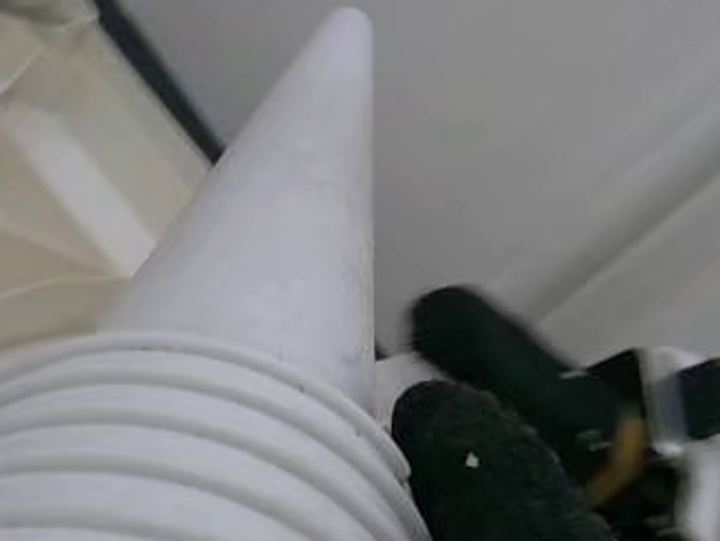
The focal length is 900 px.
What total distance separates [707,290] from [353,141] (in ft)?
1.702

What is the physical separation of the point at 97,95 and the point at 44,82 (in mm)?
33

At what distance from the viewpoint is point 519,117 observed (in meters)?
0.649

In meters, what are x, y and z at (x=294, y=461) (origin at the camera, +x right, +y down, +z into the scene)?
(-0.006, 0.017, 0.077)

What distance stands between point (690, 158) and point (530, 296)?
0.469 ft

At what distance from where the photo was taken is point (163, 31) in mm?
695

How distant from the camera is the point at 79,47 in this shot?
53.3 centimetres

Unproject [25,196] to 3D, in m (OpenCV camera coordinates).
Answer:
(-0.165, -0.036, 0.435)

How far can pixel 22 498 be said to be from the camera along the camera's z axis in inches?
2.84

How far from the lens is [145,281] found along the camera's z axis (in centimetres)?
10.6

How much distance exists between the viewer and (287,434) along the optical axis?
7.9 centimetres

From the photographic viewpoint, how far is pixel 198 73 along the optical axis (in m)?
0.693

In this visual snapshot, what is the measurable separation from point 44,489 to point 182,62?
0.655 meters

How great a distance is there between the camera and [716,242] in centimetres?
62.1

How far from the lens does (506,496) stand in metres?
0.073

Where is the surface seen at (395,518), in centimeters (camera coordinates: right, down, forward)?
(0.3, 2.1, 7.5)

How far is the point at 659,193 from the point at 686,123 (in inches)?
1.92

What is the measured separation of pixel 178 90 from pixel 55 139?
221mm
